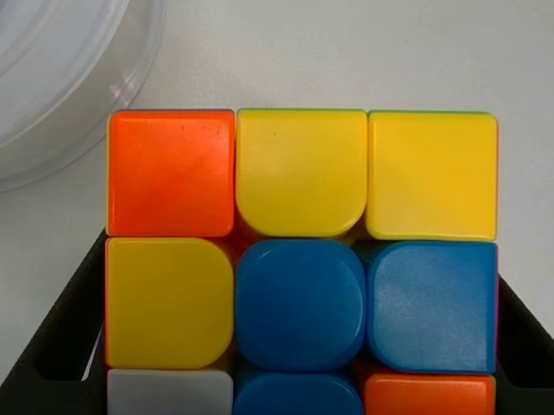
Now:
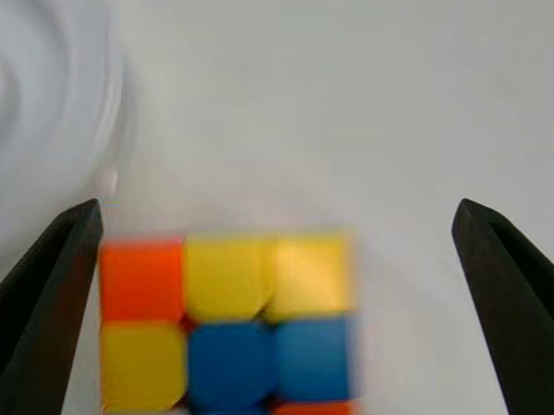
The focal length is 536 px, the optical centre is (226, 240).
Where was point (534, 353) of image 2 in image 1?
on the gripper
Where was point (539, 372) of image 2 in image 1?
on the gripper
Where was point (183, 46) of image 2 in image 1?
out of view
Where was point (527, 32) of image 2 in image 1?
out of view
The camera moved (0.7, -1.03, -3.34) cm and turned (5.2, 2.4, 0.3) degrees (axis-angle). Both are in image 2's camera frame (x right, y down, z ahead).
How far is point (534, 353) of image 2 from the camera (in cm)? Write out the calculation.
In image 1: it moves with the camera, so can't triangulate
Estimated depth ≈ 9.3 cm
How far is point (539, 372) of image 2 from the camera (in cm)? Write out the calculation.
In image 1: it moves with the camera, so can't triangulate
Estimated depth ≈ 9.2 cm
